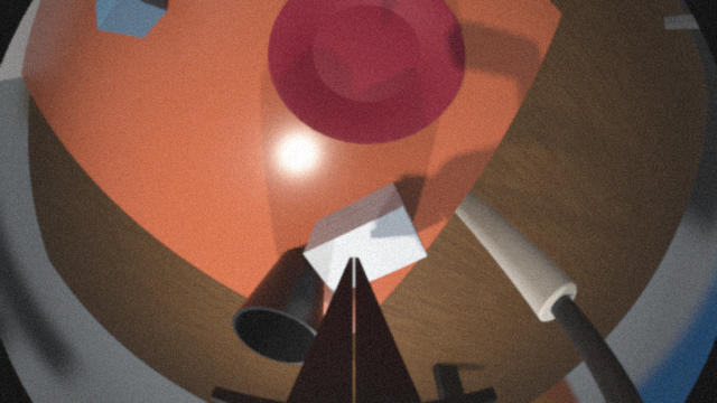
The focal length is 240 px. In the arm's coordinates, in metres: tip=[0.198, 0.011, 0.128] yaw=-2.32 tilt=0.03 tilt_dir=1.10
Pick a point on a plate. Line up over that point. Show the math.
Plate: pixel (366, 65)
Going straight down, the gripper lands at: (355, 236)
Offset right in the image ≈ 0.007 m
Offset up in the image ≈ 0.141 m
Image right, in the arm's axes = (cos(yaw), sin(yaw)) = (cos(-2.32), sin(-2.32)) = (-0.681, -0.732)
Image up, in the arm's axes = (-sin(yaw), cos(yaw)) = (0.732, -0.681)
Move = offset right · image right + offset up · image up = 0.007 · (-0.681, -0.732) + 0.141 · (0.732, -0.681) = (0.098, -0.101) m
Goal = tip + move = (0.198, 0.011) + (0.098, -0.101) = (0.296, -0.090) m
Distance to move = √(0.098² + (-0.101)²) = 0.141 m
Lined up before moving (within 0.02 m)? 0.141 ≥ 0.02, so no
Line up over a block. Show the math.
Block: pixel (365, 237)
Going straight down, the gripper lands at: (355, 236)
Offset right in the image ≈ 0.008 m
Offset up in the image ≈ -0.001 m
Image right, in the arm's axes = (cos(yaw), sin(yaw)) = (cos(-2.32), sin(-2.32)) = (-0.681, -0.732)
Image up, in the arm's axes = (-sin(yaw), cos(yaw)) = (0.732, -0.681)
Move = offset right · image right + offset up · image up = 0.008 · (-0.681, -0.732) + (-0.001) · (0.732, -0.681) = (-0.006, -0.005) m
Goal = tip + move = (0.198, 0.011) + (-0.006, -0.005) = (0.192, 0.006) m
Distance to move = √((-0.006)² + (-0.005)²) = 0.008 m
Lined up before moving (within 0.02 m)? 0.008 < 0.02, so yes
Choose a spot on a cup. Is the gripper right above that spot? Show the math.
Cup: pixel (286, 297)
Going straight down, the gripper lands at: (355, 236)
Offset right in the image ≈ -0.055 m
Offset up in the image ≈ -0.045 m
Image right, in the arm's axes = (cos(yaw), sin(yaw)) = (cos(-2.32), sin(-2.32)) = (-0.681, -0.732)
Image up, in the arm's axes = (-sin(yaw), cos(yaw)) = (0.732, -0.681)
Move = offset right · image right + offset up · image up = -0.055 · (-0.681, -0.732) + (-0.045) · (0.732, -0.681) = (0.005, 0.071) m
Goal = tip + move = (0.198, 0.011) + (0.005, 0.071) = (0.203, 0.082) m
Distance to move = √(0.005² + 0.071²) = 0.071 m
Lined up (within 0.02 m)? 0.071 ≥ 0.02, so no
